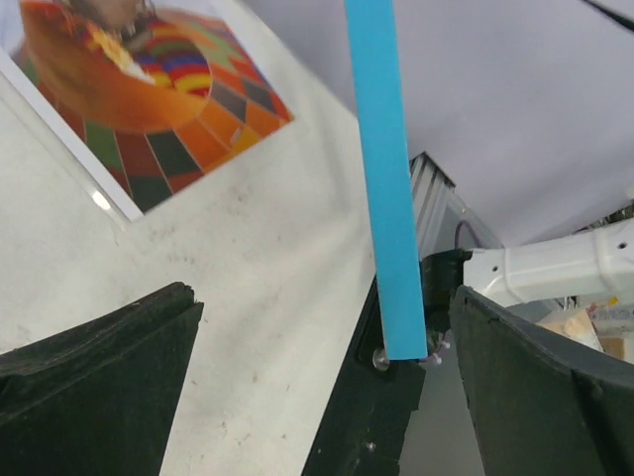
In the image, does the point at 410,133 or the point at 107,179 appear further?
the point at 410,133

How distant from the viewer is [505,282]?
1.467 ft

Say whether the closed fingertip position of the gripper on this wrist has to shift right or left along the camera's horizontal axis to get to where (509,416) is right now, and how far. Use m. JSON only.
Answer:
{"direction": "right", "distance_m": 0.043}

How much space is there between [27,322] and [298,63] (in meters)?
0.488

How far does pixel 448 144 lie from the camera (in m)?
0.730

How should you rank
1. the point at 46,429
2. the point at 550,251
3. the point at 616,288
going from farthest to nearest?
the point at 550,251
the point at 616,288
the point at 46,429

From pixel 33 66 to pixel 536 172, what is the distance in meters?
0.705

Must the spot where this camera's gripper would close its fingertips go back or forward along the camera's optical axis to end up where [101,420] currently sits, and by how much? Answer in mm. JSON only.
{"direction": "back", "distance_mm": 58}

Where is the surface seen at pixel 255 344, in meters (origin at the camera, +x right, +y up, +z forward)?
(-0.067, -0.117, 0.472)

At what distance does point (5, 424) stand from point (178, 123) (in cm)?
47.3

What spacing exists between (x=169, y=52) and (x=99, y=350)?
51.2 centimetres

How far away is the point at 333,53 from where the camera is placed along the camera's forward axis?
0.671m

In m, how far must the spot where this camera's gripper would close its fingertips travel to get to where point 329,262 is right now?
0.419

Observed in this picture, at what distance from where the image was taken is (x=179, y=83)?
51.6 cm

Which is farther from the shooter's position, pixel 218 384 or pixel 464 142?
pixel 464 142

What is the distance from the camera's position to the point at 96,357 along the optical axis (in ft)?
0.293

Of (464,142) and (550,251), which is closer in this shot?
(550,251)

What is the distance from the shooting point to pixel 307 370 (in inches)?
19.68

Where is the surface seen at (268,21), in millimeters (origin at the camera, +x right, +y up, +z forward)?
(-72, 329, 657)

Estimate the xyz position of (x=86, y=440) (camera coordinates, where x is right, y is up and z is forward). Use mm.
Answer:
(-46, -40, 86)

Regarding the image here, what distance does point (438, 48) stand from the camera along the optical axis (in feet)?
2.005

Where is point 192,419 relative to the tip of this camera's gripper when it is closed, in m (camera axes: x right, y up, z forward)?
(-0.120, -0.155, 0.261)

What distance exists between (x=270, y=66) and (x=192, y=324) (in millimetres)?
539

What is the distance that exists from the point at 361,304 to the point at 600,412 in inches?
20.56

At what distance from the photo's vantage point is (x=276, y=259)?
522 millimetres

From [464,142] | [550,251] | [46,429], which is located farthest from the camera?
[464,142]

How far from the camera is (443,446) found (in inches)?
23.01
